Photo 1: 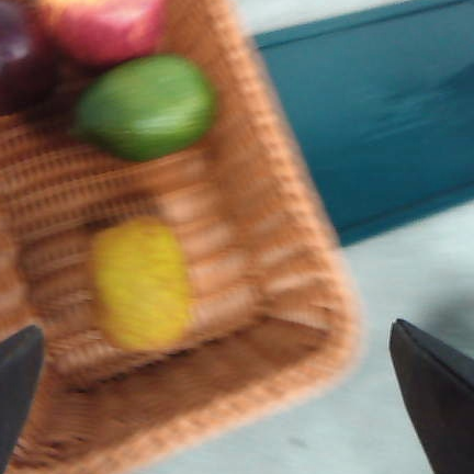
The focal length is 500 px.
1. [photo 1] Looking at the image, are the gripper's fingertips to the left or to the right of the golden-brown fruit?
Right
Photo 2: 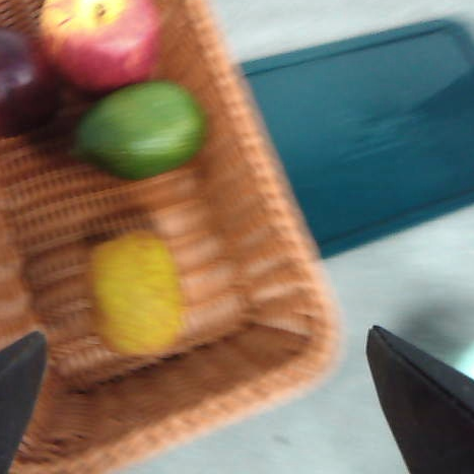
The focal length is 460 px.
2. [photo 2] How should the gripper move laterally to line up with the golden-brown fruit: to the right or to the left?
Left
